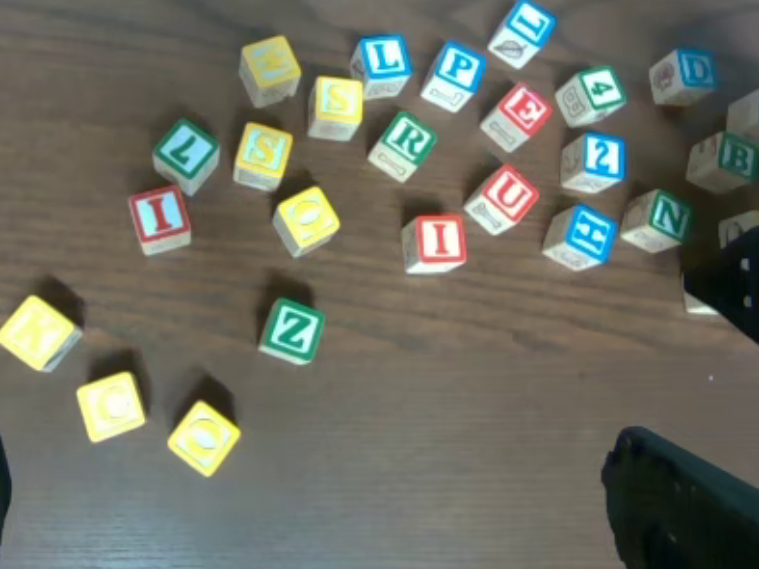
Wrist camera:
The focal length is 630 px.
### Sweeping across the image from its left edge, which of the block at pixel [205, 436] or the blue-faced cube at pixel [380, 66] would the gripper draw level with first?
The block

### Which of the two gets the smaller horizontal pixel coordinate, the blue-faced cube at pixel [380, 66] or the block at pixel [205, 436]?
The block

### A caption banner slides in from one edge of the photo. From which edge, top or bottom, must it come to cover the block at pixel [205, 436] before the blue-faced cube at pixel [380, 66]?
Bottom

